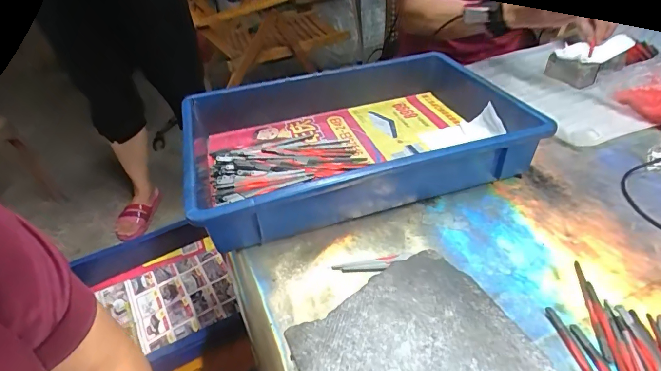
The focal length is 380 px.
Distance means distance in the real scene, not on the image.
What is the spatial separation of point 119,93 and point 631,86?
1.30 metres

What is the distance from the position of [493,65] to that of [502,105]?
29.8 cm

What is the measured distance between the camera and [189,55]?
3.967 feet

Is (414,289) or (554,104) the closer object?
(414,289)

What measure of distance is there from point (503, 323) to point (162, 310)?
2.094 feet

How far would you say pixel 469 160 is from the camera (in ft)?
1.50

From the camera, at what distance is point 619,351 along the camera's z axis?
298 millimetres

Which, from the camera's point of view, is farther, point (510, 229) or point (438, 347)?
point (510, 229)

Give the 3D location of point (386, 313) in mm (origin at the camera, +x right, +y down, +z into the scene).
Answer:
(42, 96, 288)

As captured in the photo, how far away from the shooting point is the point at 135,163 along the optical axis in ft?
4.25

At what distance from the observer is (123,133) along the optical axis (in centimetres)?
125.3

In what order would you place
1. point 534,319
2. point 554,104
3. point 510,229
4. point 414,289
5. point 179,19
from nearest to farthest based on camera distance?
point 414,289, point 534,319, point 510,229, point 554,104, point 179,19

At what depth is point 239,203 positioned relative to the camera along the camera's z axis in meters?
0.38

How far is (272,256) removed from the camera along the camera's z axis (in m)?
0.42

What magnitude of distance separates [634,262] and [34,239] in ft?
1.68

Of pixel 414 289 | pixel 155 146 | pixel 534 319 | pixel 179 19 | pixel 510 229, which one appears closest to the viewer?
pixel 414 289

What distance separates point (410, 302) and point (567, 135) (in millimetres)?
394

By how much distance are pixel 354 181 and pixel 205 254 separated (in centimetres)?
51.6

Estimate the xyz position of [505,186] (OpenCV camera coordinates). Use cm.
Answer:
(22.0, 0.1, 48.1)

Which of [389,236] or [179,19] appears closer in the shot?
[389,236]

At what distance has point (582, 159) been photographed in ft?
1.70

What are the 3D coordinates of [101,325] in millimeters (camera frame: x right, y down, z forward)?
(-173, 106, 289)

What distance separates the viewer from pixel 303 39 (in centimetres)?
198.6
